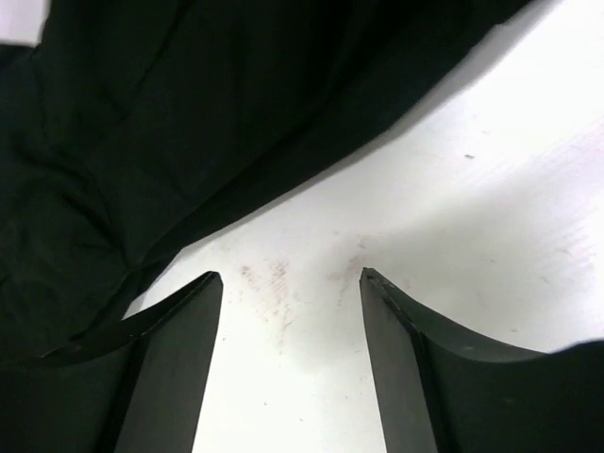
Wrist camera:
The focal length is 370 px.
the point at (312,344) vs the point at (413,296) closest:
The point at (413,296).
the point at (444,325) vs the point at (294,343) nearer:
The point at (444,325).
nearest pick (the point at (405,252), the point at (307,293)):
The point at (405,252).
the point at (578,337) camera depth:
17.8 cm.
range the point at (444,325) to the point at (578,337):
13.7 cm.
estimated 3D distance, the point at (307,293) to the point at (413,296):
7.0 cm.
